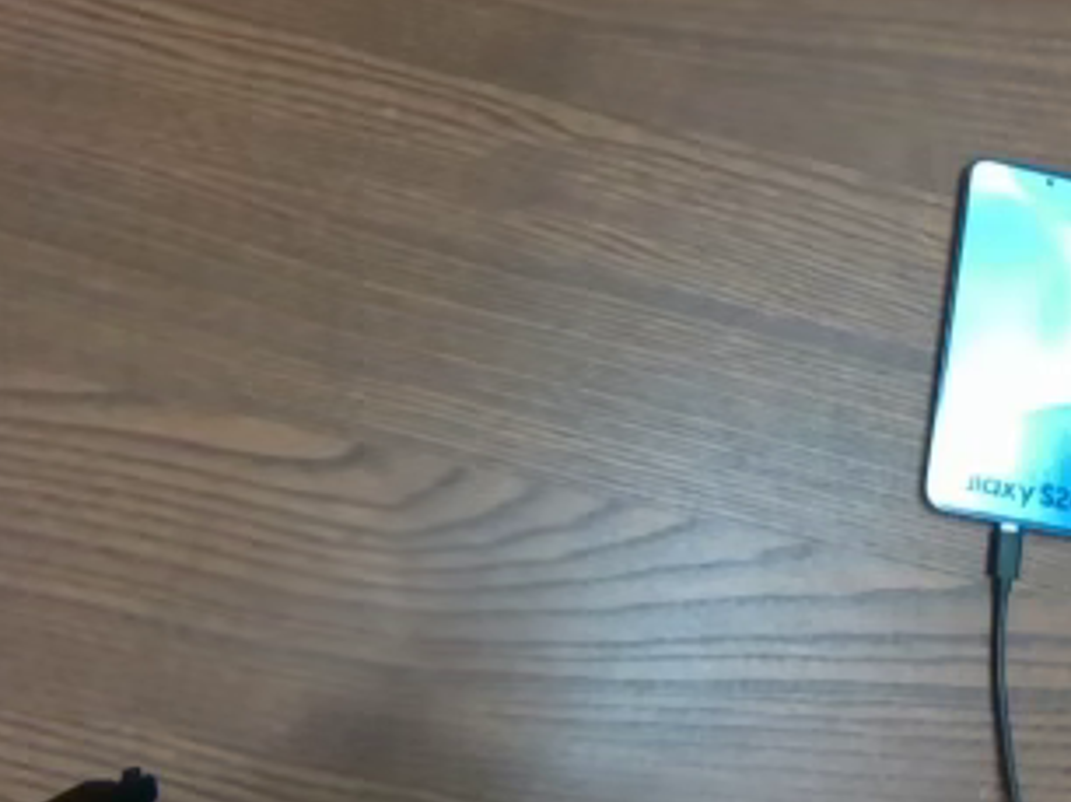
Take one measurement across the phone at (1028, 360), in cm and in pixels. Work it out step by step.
True size ≈ 15.5 cm
Edges: (1010, 520), (1051, 173)
Apparent size = √((1051 - 1010)² + (520 - 173)²) = 349 px
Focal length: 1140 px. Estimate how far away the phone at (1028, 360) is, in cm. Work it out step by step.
Depth = focal length × true size / apparent size = 1140 × 15.5 / 349 = 50.6 cm
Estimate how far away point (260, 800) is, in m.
0.411
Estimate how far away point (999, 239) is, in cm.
48.7
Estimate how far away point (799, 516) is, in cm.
46.0
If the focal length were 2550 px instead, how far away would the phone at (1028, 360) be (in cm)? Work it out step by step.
Depth = focal length × true size / apparent size = 2550 × 15.5 / 349 = 113.3 cm
